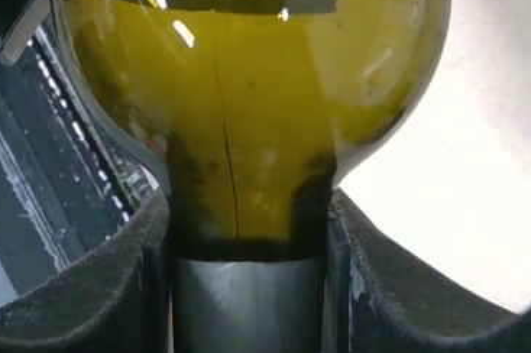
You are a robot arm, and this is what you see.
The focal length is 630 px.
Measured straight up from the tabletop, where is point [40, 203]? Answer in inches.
about 0.0 inches

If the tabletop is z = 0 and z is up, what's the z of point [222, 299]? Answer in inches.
about 10.8 inches

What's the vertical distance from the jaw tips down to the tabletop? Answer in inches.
about 9.0 inches

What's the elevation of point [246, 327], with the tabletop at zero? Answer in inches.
about 10.7 inches

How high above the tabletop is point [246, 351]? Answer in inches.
about 10.7 inches

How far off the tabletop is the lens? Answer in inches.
about 14.5 inches

